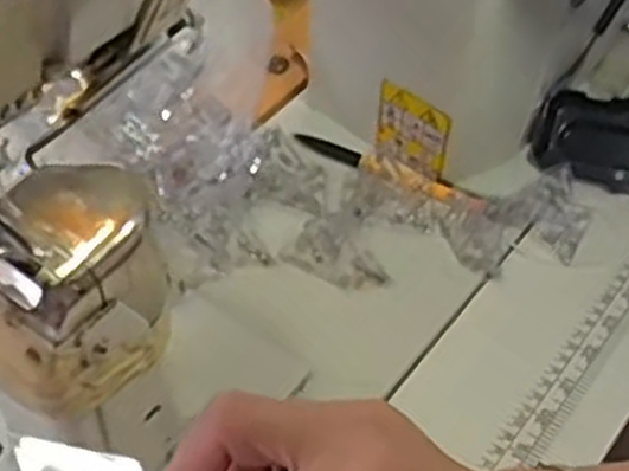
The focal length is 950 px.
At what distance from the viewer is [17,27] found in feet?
0.817

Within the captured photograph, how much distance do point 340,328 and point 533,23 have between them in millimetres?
204

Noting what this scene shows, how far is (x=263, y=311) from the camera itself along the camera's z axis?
53.4 centimetres

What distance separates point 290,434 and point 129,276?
0.101 m

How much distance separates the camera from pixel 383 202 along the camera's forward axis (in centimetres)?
58.3

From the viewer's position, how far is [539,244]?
563 mm

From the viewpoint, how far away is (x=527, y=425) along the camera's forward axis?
0.482m

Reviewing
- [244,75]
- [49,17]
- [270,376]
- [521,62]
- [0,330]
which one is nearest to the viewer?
[49,17]

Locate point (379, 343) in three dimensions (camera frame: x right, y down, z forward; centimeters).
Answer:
(3.7, 6.1, 53.2)

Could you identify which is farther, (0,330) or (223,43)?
(223,43)

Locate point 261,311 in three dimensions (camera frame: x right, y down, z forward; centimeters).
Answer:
(-2.9, 4.3, 53.4)

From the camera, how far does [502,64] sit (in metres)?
0.549

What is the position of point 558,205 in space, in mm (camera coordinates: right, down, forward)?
(150, -19, 570)

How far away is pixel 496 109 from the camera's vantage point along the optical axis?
0.580m

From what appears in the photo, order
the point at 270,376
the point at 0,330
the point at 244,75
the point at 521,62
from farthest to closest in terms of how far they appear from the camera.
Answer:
the point at 244,75, the point at 521,62, the point at 270,376, the point at 0,330

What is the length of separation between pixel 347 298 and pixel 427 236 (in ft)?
0.210

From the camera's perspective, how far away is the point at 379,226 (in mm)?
559

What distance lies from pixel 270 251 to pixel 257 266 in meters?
0.014

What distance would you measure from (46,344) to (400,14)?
29.8 centimetres

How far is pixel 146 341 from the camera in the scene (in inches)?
15.12

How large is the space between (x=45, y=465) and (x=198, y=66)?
294mm

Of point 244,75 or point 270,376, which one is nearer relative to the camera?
point 270,376

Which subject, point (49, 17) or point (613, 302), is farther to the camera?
point (613, 302)
